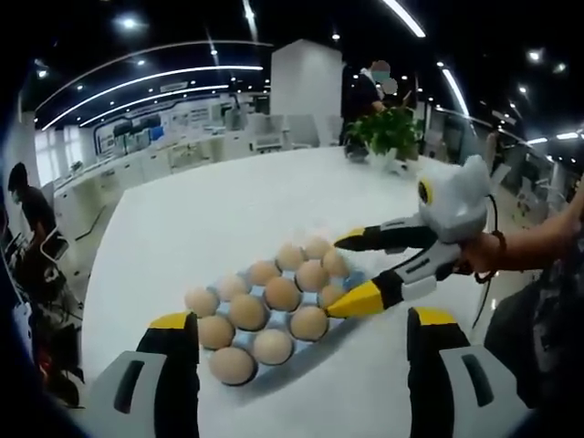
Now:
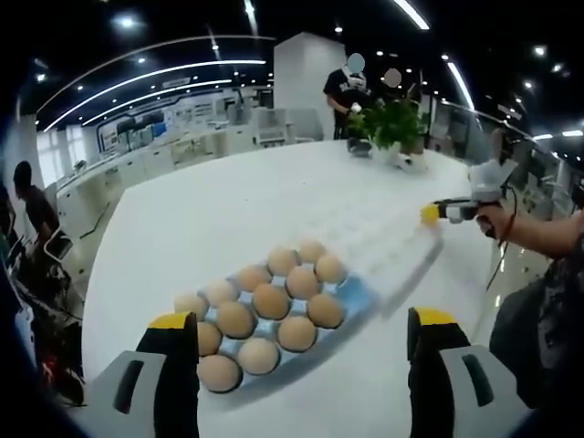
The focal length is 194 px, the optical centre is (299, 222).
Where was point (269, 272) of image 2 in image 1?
[278, 267]
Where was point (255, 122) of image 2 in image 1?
[251, 128]
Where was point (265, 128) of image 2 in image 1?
[261, 134]
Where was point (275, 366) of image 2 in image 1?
[289, 356]
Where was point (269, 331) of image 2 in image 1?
[282, 322]
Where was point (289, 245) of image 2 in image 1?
[295, 243]
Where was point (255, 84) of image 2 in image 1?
[252, 90]
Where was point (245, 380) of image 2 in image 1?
[260, 371]
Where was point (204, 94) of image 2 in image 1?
[201, 99]
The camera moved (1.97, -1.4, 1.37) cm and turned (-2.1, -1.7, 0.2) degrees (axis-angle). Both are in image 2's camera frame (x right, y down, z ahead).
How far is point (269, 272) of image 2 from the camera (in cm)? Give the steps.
Match in image 1: (278, 267)
Lens distortion: small
Without the rotation = (278, 267) rotated by (2.1, 1.7, -0.2) degrees = (284, 260)
Parallax in x = 284 - 269 = 15 px
Pixels from centre = 284 - 299 = -15 px
Depth = (focal length × move right - pixels from centre × move ahead) / parallax = (194 × 1.97 - (-15) × 1.37) / 15 = (382.18 - (-20.55)) / 15 = 402.73 / 15 = 26.8 cm
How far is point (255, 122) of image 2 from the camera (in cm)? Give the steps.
Match in image 1: (251, 128)
Lens distortion: too large to triangulate
Depth by eye ≈ 276.6 cm
